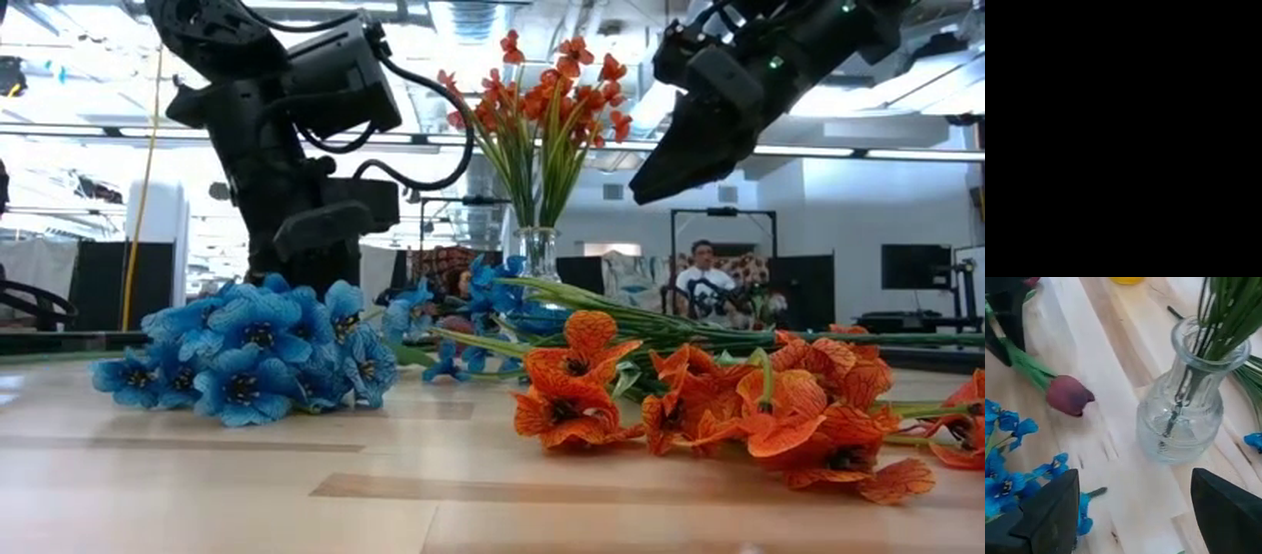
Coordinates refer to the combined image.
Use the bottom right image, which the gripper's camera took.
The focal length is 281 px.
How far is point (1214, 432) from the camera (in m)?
0.24
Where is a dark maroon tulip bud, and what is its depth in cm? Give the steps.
Pixel: (1069, 395)
Endpoints: (1050, 381), (1083, 410)
Size in the image = √((1083 − 1050)² + (410 − 381)²) = 44 px
Actual size ≈ 4.4 cm
Distance from the camera = focal length × actual size ÷ size in the image = 281 × 4.4 ÷ 44 = 28.1 cm
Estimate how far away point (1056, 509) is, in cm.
7.5
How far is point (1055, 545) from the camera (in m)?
0.07
